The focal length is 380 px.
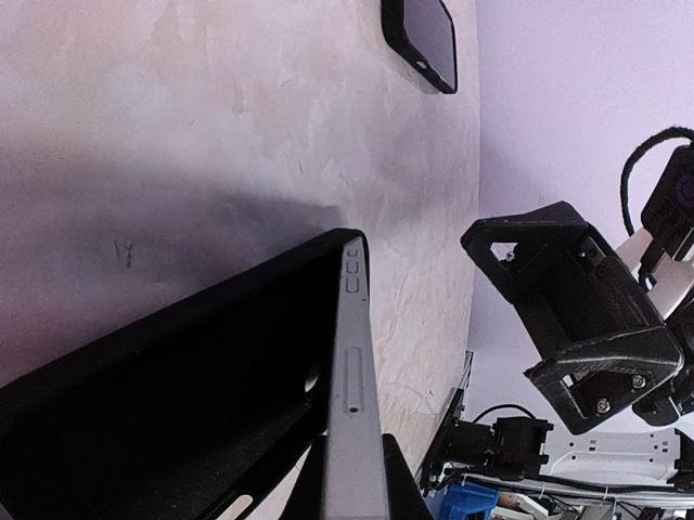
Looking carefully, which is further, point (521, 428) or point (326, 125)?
point (521, 428)

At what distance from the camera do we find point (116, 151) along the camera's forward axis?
71 millimetres

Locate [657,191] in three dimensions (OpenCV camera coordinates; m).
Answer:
(0.149, -0.034, 0.140)

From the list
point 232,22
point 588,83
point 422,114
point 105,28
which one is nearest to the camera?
point 105,28

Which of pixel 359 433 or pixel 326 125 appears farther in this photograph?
pixel 326 125

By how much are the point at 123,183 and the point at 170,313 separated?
1.29 inches

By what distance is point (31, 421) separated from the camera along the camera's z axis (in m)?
0.05

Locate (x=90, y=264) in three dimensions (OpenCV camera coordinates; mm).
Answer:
(-54, 1, 68)

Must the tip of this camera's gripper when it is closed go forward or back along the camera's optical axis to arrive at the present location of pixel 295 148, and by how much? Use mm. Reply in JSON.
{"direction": "forward", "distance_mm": 36}

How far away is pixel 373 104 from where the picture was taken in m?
0.18

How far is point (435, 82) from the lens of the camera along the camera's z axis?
0.27 metres

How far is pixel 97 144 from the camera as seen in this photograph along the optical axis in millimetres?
66

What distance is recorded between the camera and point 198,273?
0.319ft

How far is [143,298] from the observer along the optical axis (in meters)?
0.08

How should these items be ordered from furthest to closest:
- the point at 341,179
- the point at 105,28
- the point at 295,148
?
the point at 341,179 → the point at 295,148 → the point at 105,28

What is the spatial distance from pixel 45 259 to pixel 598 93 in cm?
69.9

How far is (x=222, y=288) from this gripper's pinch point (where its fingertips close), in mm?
56

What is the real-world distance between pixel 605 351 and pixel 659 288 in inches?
3.11

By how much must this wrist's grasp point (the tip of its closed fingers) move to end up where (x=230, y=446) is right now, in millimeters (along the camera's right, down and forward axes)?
(-35, 3, 5)

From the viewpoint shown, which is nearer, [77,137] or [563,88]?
[77,137]

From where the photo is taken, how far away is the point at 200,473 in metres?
0.09

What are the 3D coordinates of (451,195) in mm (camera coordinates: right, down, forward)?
(103, -65, 371)

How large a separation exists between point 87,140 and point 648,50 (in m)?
0.75

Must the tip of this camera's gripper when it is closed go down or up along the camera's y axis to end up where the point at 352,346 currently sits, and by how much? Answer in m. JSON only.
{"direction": "up", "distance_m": 0.030}

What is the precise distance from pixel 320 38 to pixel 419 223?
0.548 feet

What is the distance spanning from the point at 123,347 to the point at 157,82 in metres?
0.06

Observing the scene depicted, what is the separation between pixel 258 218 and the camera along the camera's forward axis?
0.12 m
